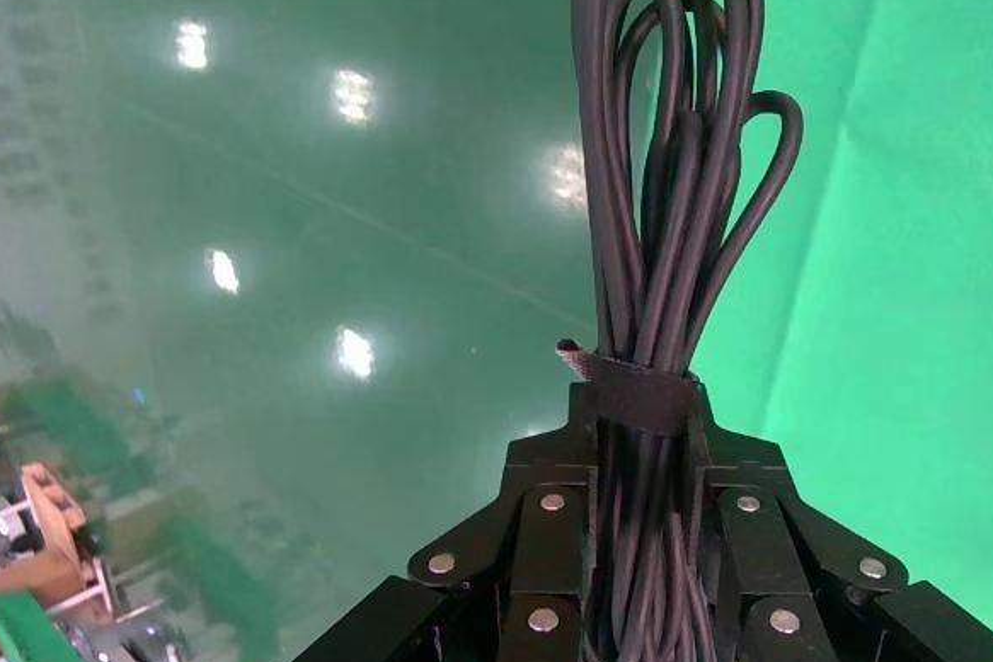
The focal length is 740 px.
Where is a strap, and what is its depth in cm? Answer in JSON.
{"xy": [642, 399], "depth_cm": 14.6}
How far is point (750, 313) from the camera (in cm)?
44.7
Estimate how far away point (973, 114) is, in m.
0.34
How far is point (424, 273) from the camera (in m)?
0.60
